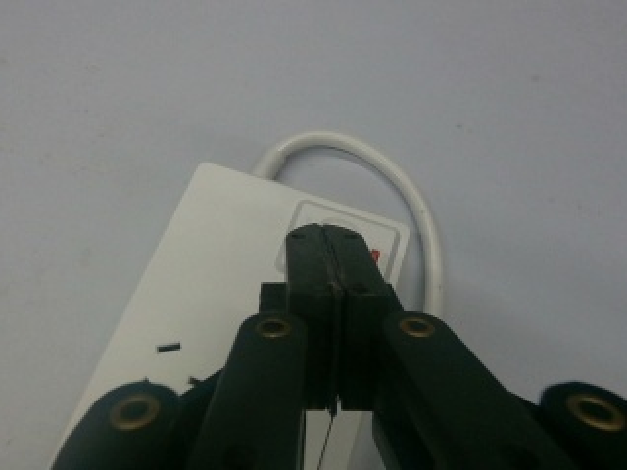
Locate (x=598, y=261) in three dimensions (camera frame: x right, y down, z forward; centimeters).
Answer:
(11.7, 1.1, 18.2)

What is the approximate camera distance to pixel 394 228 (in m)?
0.155

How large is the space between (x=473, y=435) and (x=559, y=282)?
0.493 ft

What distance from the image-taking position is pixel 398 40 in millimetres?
221

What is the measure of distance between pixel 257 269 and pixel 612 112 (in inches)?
7.36

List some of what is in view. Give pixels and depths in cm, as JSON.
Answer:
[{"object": "power strip", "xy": [202, 284], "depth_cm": 14.3}]

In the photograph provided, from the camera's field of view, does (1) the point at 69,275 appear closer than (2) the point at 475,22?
Yes

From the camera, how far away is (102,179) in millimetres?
183

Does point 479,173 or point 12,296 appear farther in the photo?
point 479,173

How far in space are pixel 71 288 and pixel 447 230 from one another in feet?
0.512

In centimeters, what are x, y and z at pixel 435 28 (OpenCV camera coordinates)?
(6.3, -10.8, 22.6)

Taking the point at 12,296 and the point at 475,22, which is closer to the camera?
the point at 12,296

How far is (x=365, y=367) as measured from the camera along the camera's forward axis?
0.251 feet

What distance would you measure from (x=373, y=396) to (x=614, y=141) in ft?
0.637

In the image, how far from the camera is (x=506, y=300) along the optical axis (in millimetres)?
174

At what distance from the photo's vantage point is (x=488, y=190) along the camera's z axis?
19.1 cm

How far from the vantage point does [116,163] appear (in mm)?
186

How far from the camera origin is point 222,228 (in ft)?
0.497
